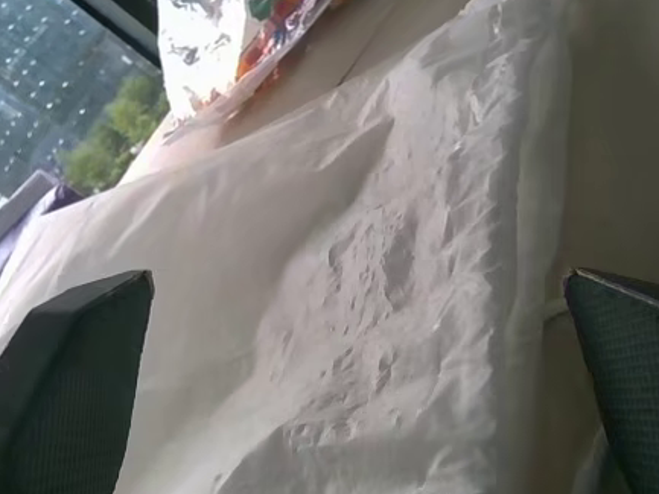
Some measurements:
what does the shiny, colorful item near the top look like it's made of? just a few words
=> shiny, crinkly plastic film
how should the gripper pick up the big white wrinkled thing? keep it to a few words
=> gently, pinching a loose fold
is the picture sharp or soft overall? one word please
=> soft
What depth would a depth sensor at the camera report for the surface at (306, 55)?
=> Roughly 37.9 cm
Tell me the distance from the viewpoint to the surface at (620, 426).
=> Roughly 8.3 cm
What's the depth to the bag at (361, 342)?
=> Roughly 12.6 cm
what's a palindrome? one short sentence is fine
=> it's a word or phrase that reads the same forwards and backwards.
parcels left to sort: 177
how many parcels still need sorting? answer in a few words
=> 177 parcels
